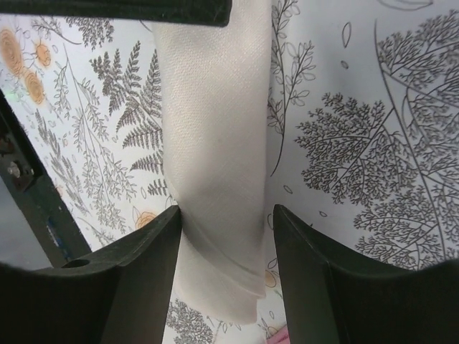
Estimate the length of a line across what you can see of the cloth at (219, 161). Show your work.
Real size ≈ 5.1 cm
Opposite edges: (163, 161), (265, 161)
Size in pixels = 265 - 163 = 102 px
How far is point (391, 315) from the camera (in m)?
0.046
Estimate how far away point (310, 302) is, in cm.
8.1
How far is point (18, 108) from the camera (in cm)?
28.4
